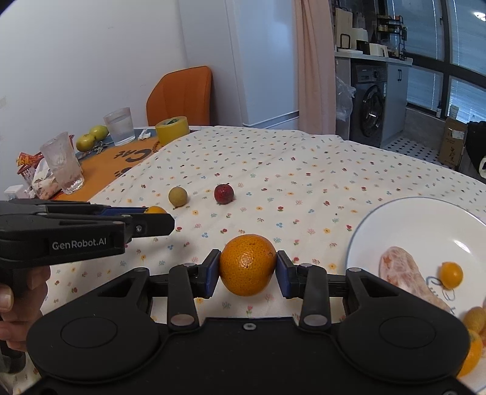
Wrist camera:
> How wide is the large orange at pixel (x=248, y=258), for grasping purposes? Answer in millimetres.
32 millimetres
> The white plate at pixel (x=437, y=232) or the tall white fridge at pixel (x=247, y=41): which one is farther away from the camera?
the tall white fridge
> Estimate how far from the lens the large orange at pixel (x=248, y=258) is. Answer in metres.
0.124 metres
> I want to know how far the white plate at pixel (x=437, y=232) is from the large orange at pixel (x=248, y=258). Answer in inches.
8.2 inches
